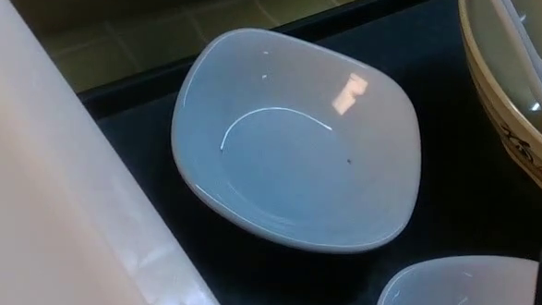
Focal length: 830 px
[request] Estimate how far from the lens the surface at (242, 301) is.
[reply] 0.382 m.
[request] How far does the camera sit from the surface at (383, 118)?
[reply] 0.440 m.
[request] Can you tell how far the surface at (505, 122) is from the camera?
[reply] 0.405 m.
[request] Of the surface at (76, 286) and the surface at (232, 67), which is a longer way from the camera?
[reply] The surface at (232, 67).
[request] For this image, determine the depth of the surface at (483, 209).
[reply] 0.449 m.
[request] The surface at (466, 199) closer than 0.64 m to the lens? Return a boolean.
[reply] True
